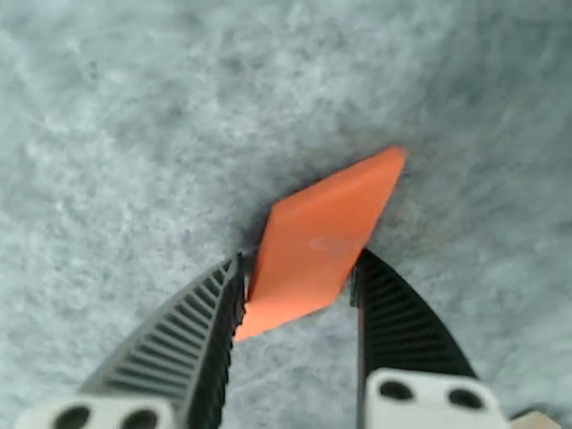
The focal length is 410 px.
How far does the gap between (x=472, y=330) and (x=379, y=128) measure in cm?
9.0

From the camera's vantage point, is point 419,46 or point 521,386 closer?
point 419,46

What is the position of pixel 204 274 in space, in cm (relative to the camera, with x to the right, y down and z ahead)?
(-2.0, 1.7, 11.0)

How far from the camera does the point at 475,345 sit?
155 mm

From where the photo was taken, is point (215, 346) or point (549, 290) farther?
point (549, 290)

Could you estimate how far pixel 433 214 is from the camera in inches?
4.80

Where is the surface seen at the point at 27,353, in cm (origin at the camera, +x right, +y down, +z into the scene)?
(-9.5, 5.4, 15.4)

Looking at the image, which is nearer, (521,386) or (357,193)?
(357,193)

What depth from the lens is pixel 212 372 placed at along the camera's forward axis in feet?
0.29

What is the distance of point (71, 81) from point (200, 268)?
2.60 inches

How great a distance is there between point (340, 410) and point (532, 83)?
0.14m

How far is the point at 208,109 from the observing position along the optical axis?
104 mm

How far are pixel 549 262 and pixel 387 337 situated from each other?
0.08 metres

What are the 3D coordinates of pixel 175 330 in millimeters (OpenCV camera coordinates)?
(-23, 27, 92)

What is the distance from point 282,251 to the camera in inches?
4.47

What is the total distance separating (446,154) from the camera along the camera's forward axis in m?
0.11

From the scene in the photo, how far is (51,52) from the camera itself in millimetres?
95

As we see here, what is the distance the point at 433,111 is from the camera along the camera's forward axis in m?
0.10

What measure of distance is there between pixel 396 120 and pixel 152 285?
9.3cm

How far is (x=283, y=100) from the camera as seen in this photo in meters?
0.10

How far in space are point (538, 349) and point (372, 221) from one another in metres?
0.10
